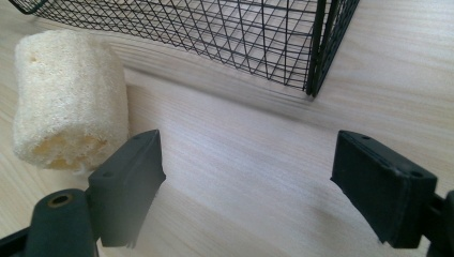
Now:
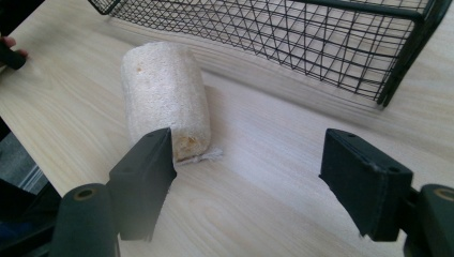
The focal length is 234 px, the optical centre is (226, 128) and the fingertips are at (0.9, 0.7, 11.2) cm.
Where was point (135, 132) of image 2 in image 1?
[19, 132]
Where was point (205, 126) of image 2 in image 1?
[113, 124]
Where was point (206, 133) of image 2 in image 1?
[115, 131]
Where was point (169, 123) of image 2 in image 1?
[61, 118]
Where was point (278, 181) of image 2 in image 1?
[205, 184]
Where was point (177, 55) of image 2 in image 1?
[85, 44]
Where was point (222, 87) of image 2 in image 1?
[150, 86]
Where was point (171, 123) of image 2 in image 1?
[63, 118]
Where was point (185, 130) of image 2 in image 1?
[83, 126]
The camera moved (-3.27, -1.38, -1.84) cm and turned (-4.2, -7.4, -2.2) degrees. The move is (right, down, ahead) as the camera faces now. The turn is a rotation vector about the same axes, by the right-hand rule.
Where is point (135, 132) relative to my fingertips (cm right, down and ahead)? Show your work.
Match in image 1: (19, 132)
Lens distortion: small
Without the rotation = (19, 132) rotated by (4.2, 7.4, 2.2) degrees = (67, 109)
Disparity in x = 67 - 135 = -68 px
Pixels from centre = 67 - 226 = -159 px
Depth = (focal length * move right - pixels from centre * move ahead) / disparity = (234 * (-3.27) - (-159) * (-1.84)) / (-68) = (-765.18 - 292.56) / (-68) = -1057.74 / (-68) = 15.6 cm
Right of the camera = (x - centre x) * depth / focal length = (135 - 226) * 15.6 / 234 = -6.1 cm
Down from the camera = (y - centre y) * depth / focal length = (132 - 128) * 15.6 / 234 = 0.3 cm
Offset = (right, down, depth) - fingertips = (-6.1, 0.3, 15.6) - (0.9, 0.7, 11.2) = (-7.0, -0.4, 4.4) cm
Would the fingertips close on that exact spot? no
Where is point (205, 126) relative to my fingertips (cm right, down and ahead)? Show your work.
Match in image 1: (113, 124)
Lens distortion: small
Without the rotation = (113, 124) rotated by (4.2, 7.4, 2.2) degrees = (148, 104)
Disparity in x = 148 - 205 = -57 px
Pixels from centre = 148 - 226 = -78 px
Depth = (focal length * move right - pixels from centre * move ahead) / disparity = (234 * (-3.27) - (-78) * (-1.84)) / (-57) = (-765.18 - 143.52) / (-57) = -908.7 / (-57) = 15.9 cm
Right of the camera = (x - centre x) * depth / focal length = (205 - 226) * 15.9 / 234 = -1.4 cm
Down from the camera = (y - centre y) * depth / focal length = (126 - 128) * 15.9 / 234 = -0.1 cm
Offset = (right, down, depth) - fingertips = (-1.4, -0.1, 15.9) - (0.9, 0.7, 11.2) = (-2.3, -0.8, 4.7) cm
Would the fingertips close on that exact spot? no
